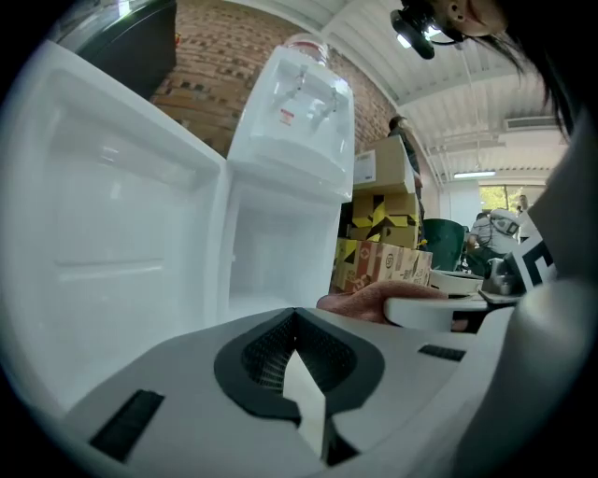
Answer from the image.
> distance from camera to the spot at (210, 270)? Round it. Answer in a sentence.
The depth of the spot at (210, 270) is 20 cm.
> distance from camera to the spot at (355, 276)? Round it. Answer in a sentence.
The depth of the spot at (355, 276) is 46 cm.
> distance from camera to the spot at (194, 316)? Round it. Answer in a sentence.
The depth of the spot at (194, 316) is 19 cm.
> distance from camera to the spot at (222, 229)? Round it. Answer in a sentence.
The depth of the spot at (222, 229) is 22 cm.
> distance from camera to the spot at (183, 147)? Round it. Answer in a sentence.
The depth of the spot at (183, 147) is 13 cm.
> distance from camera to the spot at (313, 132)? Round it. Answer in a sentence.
The depth of the spot at (313, 132) is 31 cm.
